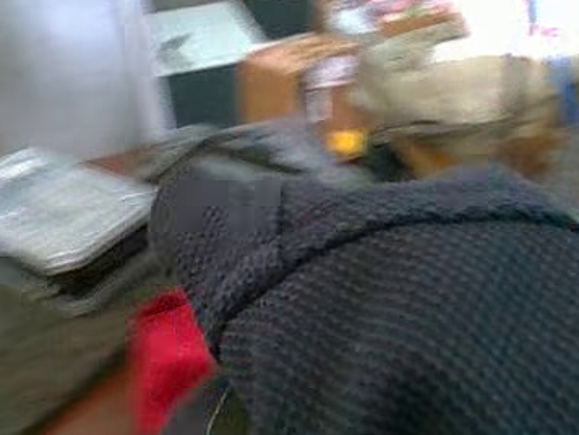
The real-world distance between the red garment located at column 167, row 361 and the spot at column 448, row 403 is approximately 33 cm.
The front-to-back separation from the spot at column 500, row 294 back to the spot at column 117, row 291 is 39 cm.
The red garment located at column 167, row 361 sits 38 cm from the camera.
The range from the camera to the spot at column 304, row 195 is 8 cm.
